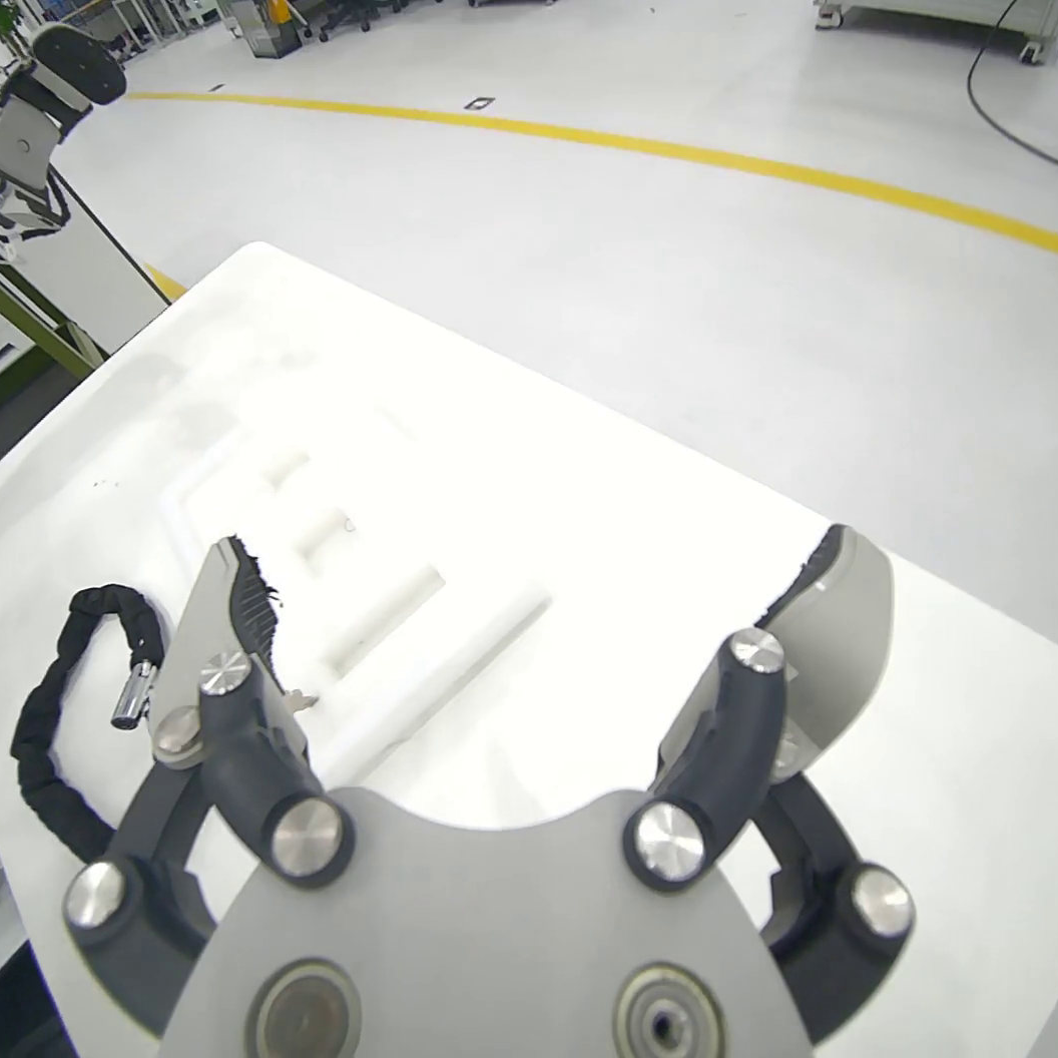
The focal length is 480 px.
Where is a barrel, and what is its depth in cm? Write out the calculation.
Pixel: (131, 695)
Endpoints: (121, 728), (151, 662)
Apparent span = sqrt((151 - 121)**2 + (728 - 662)**2) = 72 px
Physical span ~ 5.0 cm
Distance from the camera = focal length * physical span / apparent span = 480 * 5.0 / 72 = 33.3 cm
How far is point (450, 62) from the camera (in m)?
2.493
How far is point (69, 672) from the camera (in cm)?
40.4
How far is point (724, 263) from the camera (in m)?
1.291
